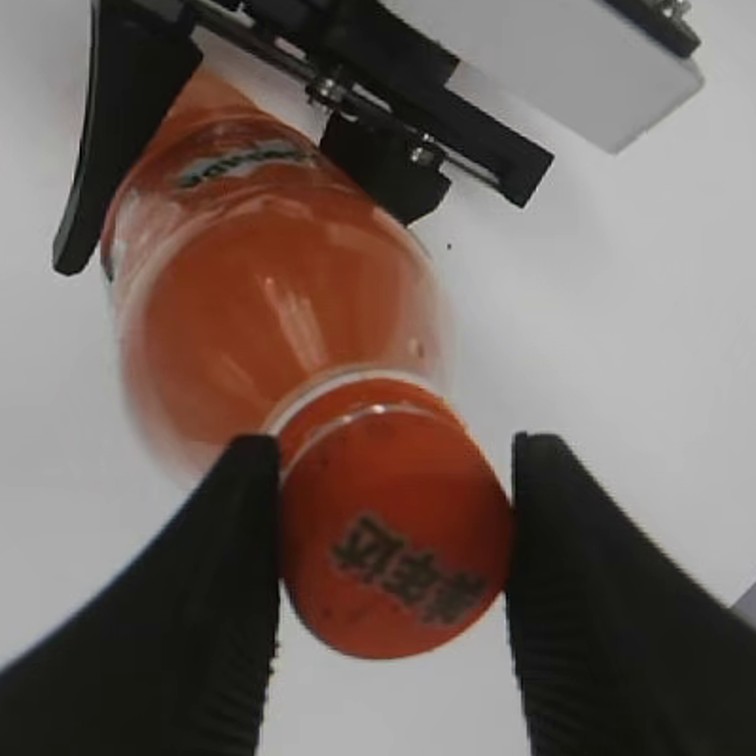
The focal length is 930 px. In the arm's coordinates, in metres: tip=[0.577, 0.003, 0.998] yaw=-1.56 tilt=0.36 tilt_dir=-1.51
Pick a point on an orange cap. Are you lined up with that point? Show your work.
Orange cap: at (395, 550)
Going straight down, the gripper lands at: (399, 510)
Offset right in the picture ~ -0.006 m
Offset up in the picture ~ 0.004 m
Picture right, in the arm's axes = (cos(yaw), sin(yaw)) = (cos(-1.56), sin(-1.56)) = (0.011, -1.000)
Picture up, in the arm's axes = (-sin(yaw), cos(yaw)) = (1.000, 0.011)
Move = offset right * picture right + offset up * picture up = -0.006 * (0.011, -1.000) + 0.004 * (1.000, 0.011) = (0.004, 0.006) m
Goal = tip + move = (0.577, 0.003) + (0.004, 0.006) = (0.581, 0.009) m
Distance to move = sqrt(0.004**2 + 0.006**2) = 0.007 m
Lined up (within 0.02 m)? 0.007 < 0.02, so yes
